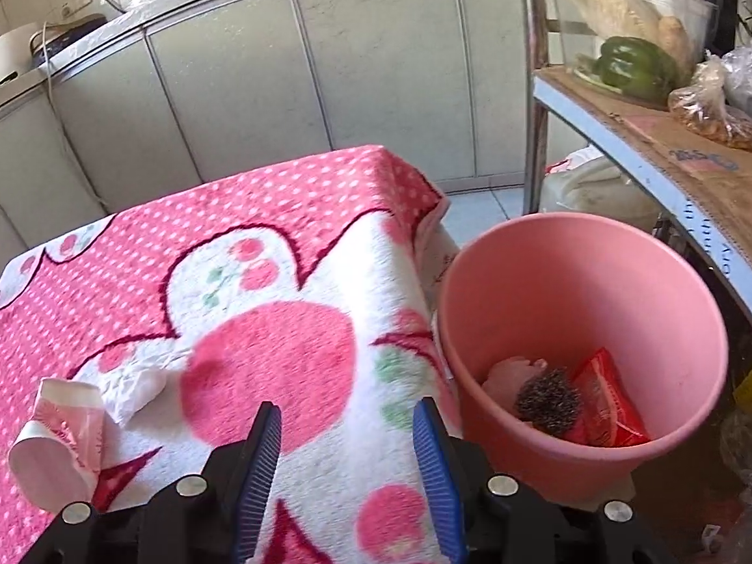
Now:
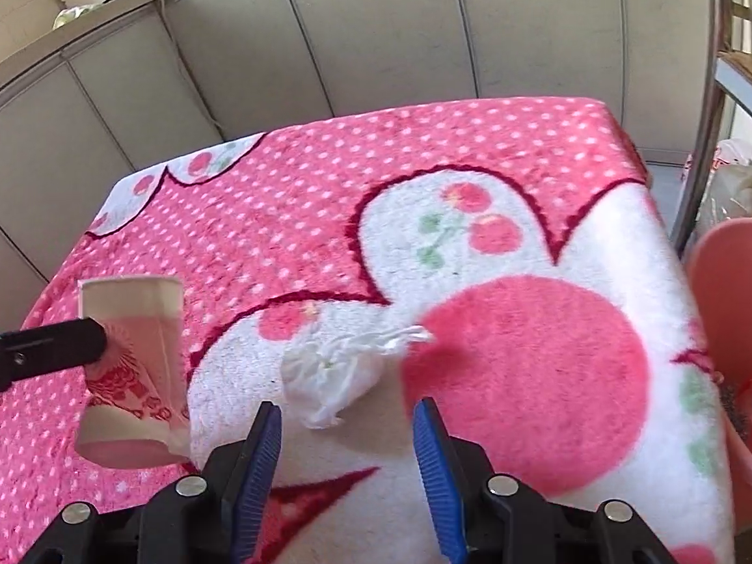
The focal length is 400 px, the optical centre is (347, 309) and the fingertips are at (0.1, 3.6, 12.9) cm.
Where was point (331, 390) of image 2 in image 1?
[125, 394]
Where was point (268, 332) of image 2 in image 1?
[104, 367]
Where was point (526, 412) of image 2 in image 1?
[259, 398]
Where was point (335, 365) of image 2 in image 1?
[130, 378]
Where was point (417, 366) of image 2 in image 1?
[190, 376]
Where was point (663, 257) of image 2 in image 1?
[383, 267]
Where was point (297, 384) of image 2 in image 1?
[109, 395]
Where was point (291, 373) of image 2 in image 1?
[106, 389]
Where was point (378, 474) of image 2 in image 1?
[161, 451]
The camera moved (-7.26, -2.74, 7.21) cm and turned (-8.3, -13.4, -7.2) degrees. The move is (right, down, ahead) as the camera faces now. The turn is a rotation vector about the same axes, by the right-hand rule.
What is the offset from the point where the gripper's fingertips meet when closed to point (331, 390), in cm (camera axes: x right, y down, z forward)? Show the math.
Same point in image 1: (125, 394)
Lens distortion: too large to triangulate
Estimated depth ≈ 15.4 cm
Right of the camera = (x − centre x) × depth / focal length = (331 − 347) × 15.4 / 400 = -0.6 cm
Down from the camera = (y − centre y) × depth / focal length = (390 − 309) × 15.4 / 400 = 3.1 cm
From the fingertips = (right, down, depth) − fingertips = (-0.6, 3.1, 15.4) − (0.1, 3.6, 12.9) = (-0.7, -0.5, 2.5) cm
Would the fingertips close on that exact spot? no
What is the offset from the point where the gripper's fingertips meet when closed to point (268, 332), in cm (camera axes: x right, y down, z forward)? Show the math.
Same point in image 1: (104, 367)
Lens distortion: too large to triangulate
Estimated depth ≈ 21.4 cm
Right of the camera = (x − centre x) × depth / focal length = (268 − 347) × 21.4 / 400 = -4.2 cm
Down from the camera = (y − centre y) × depth / focal length = (332 − 309) × 21.4 / 400 = 1.2 cm
From the fingertips = (right, down, depth) − fingertips = (-4.2, 1.2, 21.4) − (0.1, 3.6, 12.9) = (-4.3, -2.4, 8.5) cm
Would the fingertips close on that exact spot? no
